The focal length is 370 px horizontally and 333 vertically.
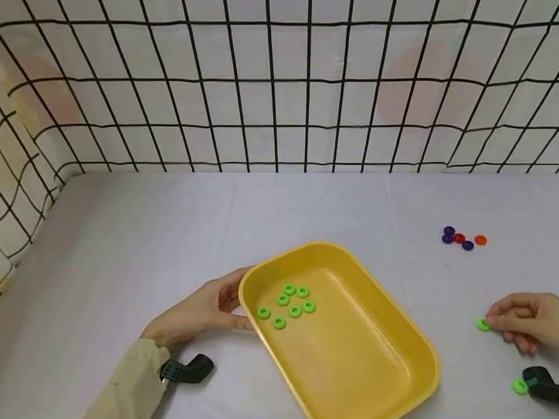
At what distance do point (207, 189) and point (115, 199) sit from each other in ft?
0.522

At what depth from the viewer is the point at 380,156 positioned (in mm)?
656

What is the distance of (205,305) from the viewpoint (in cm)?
45.8

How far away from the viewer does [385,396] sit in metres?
0.416

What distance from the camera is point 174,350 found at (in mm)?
461

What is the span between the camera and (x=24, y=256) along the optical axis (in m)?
0.579

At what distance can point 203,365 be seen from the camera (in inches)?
17.10

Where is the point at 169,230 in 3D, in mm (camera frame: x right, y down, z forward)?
(-182, 39, 622)

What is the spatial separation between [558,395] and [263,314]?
13.83 inches

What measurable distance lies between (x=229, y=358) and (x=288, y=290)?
12.5 centimetres

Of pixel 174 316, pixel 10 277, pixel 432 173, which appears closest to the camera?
pixel 174 316

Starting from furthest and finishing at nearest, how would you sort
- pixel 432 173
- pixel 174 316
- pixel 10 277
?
pixel 432 173 → pixel 10 277 → pixel 174 316

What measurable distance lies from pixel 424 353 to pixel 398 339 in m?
0.034

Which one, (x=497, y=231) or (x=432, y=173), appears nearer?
(x=497, y=231)

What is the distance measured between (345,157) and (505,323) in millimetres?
374

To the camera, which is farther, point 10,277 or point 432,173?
point 432,173

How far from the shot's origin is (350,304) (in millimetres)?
497

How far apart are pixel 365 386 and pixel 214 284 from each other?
0.228 metres

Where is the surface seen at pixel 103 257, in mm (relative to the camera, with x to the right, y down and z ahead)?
(-272, 83, 583)

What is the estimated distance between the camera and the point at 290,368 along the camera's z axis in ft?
1.473

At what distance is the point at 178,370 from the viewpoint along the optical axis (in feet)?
1.371

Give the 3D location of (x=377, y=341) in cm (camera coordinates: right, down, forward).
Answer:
(12.4, 18.7, 46.1)
